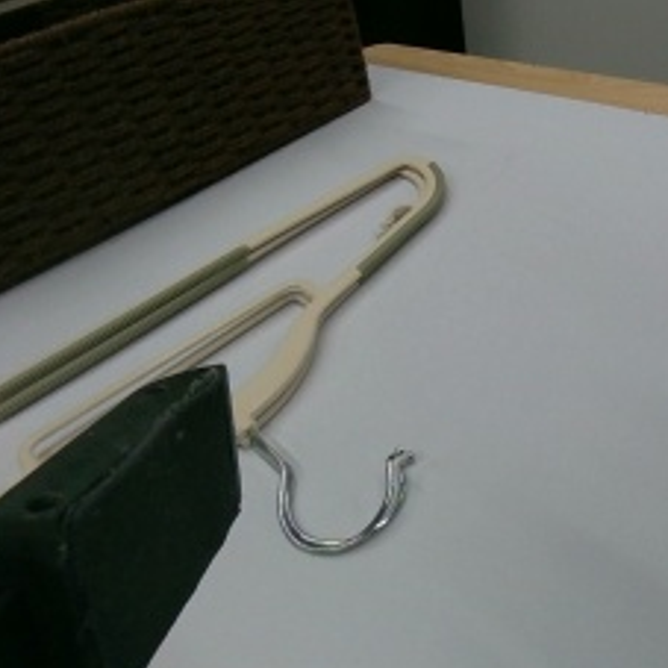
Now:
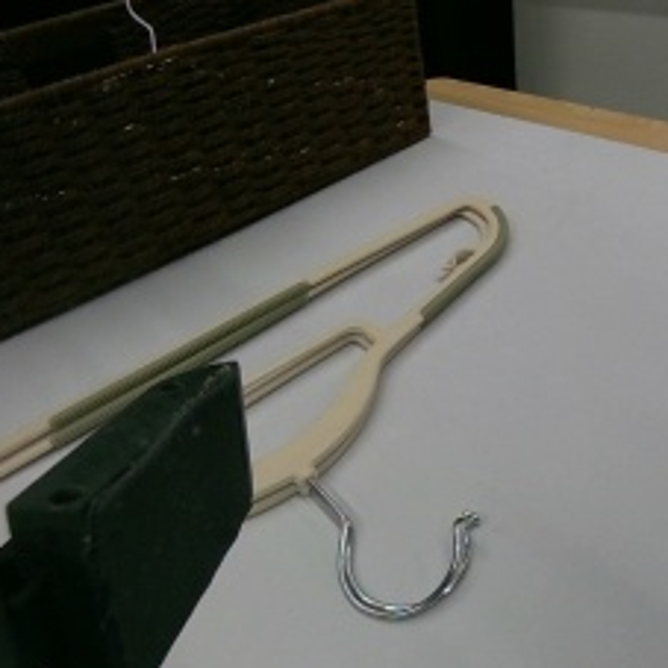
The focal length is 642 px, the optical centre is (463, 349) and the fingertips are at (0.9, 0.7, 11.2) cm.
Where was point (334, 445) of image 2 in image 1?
[273, 398]
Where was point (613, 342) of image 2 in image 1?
[547, 286]
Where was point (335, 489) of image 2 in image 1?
[275, 439]
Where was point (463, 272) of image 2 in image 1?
[400, 227]
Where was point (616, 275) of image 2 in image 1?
[551, 222]
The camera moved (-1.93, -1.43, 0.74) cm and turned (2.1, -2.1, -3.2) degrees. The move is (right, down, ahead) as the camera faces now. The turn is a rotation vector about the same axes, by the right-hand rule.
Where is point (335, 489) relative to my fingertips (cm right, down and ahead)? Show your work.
Same point in image 1: (275, 439)
Lens distortion: small
Without the rotation = (275, 439) rotated by (-2.1, 2.1, 3.2) degrees = (294, 452)
Parallax in x = 294 - 335 = -41 px
Pixels from centre = 294 - 463 = -169 px
Depth = (focal length * move right - pixels from centre * move ahead) / parallax = (642 * (-1.93) - (-169) * 0.74) / (-41) = (-1239.06 - (-125.06)) / (-41) = -1114 / (-41) = 27.2 cm
Right of the camera = (x - centre x) * depth / focal length = (335 - 463) * 27.2 / 642 = -5.4 cm
Down from the camera = (y - centre y) * depth / focal length = (489 - 349) * 27.2 / 642 = 5.9 cm
From the fingertips = (right, down, depth) - fingertips = (-5.4, 5.9, 27.2) - (0.9, 0.7, 11.2) = (-6.3, 5.2, 16.0) cm
Between the fingers? no
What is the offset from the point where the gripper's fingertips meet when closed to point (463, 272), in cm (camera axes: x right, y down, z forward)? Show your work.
Same point in image 1: (400, 227)
Lens distortion: small
Without the rotation = (400, 227) rotated by (-2.1, 2.1, 3.2) degrees = (430, 249)
Parallax in x = 430 - 463 = -33 px
Pixels from centre = 430 - 463 = -33 px
Depth = (focal length * move right - pixels from centre * move ahead) / parallax = (642 * (-1.93) - (-33) * 0.74) / (-33) = (-1239.06 - (-24.42)) / (-33) = -1214.64 / (-33) = 36.8 cm
Right of the camera = (x - centre x) * depth / focal length = (463 - 463) * 36.8 / 642 = 0.0 cm
Down from the camera = (y - centre y) * depth / focal length = (272 - 349) * 36.8 / 642 = -4.4 cm
From the fingertips = (right, down, depth) - fingertips = (0.0, -4.4, 36.8) - (0.9, 0.7, 11.2) = (-0.9, -5.1, 25.6) cm
Between the fingers? no
